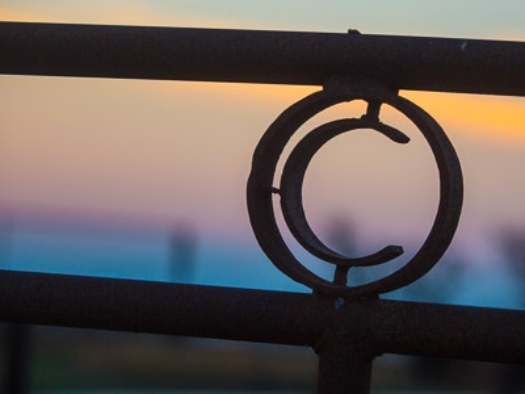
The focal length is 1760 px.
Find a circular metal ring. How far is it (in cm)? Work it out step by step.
Pixel: (297, 176)
Opposite edges: (247, 181), (460, 205)
Apparent size = √((460 − 247)² + (205 − 181)²) = 214 px
True size ≈ 23.0 cm
Distance from the camera = focal length × true size / apparent size = 1760 × 23.0 / 214 = 189.2 cm
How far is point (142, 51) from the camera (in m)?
1.931
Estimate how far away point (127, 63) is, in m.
1.938
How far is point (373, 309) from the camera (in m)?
1.866
